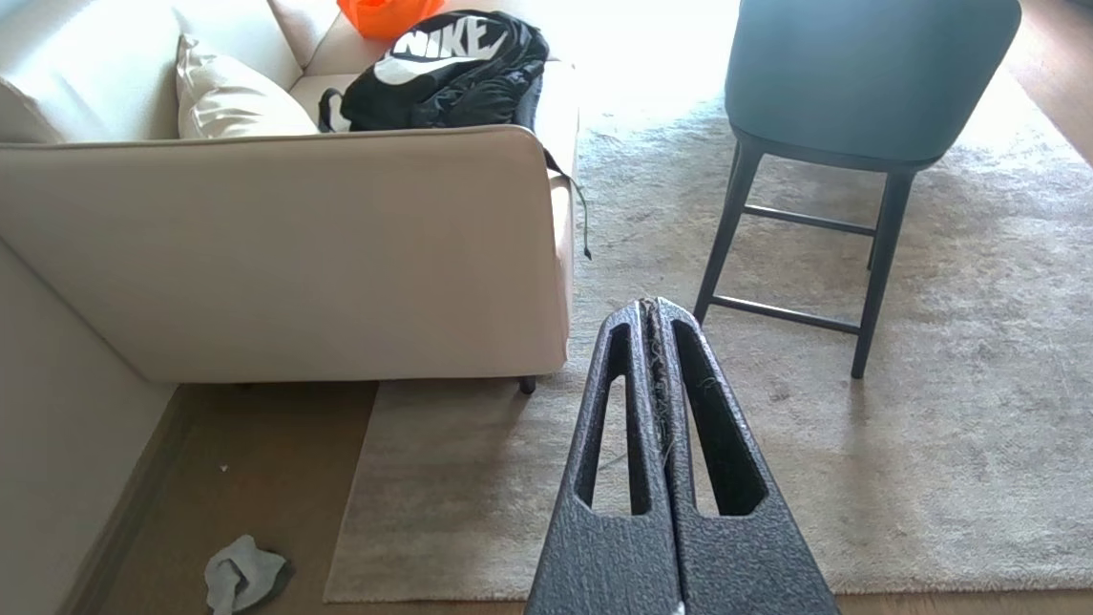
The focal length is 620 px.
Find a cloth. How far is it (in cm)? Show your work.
Position in the image: (241, 573)
Edge pixels: (226, 546), (258, 604)
Apparent size = √((258 − 226)² + (604 − 546)²) = 66 px
True size ≈ 11.5 cm
Distance from the camera = focal length × true size ÷ apparent size = 620 × 11.5 ÷ 66 = 108.0 cm
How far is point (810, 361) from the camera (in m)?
1.366
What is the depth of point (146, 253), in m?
0.947
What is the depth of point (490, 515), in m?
1.164
